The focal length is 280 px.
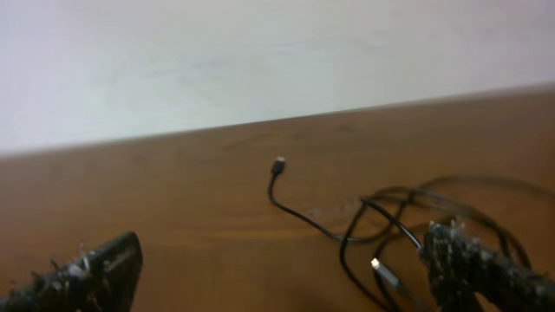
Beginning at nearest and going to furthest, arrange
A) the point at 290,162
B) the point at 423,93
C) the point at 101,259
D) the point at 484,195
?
the point at 101,259 → the point at 484,195 → the point at 290,162 → the point at 423,93

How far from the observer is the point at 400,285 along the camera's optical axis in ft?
0.840

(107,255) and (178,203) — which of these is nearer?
(107,255)

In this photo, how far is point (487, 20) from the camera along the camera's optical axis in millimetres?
504

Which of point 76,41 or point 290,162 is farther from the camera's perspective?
point 76,41

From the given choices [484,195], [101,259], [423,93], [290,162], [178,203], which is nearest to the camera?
[101,259]

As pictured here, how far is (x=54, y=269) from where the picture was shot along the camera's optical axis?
33.8 cm

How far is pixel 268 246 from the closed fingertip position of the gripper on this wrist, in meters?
0.236

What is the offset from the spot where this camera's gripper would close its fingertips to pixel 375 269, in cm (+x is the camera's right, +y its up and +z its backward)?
(9.7, -7.7, -17.7)

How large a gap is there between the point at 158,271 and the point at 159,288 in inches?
0.89

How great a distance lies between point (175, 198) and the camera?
424 mm

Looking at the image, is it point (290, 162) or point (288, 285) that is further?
point (290, 162)

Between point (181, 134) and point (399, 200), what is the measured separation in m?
0.462

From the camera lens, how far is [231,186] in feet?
1.408

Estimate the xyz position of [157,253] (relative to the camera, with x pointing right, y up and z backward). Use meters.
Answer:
(-0.141, -0.118, -0.335)

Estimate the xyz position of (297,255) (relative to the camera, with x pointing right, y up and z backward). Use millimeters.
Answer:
(24, -109, -305)

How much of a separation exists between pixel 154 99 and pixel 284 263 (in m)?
0.471

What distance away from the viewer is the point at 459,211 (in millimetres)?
322

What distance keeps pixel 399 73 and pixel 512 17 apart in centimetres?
20.5

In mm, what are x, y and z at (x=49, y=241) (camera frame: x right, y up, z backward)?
(-311, -120, -384)

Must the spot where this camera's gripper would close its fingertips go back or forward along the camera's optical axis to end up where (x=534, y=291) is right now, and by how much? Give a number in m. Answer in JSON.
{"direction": "back", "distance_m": 0.039}

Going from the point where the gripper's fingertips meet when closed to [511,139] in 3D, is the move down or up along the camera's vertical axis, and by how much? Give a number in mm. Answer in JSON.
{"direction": "up", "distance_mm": 59}

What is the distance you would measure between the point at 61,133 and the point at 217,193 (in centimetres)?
50.1

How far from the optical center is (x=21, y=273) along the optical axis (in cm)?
34.3

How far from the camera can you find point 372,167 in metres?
0.418

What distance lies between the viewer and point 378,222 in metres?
0.327

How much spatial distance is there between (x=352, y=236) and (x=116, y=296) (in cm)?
27.4
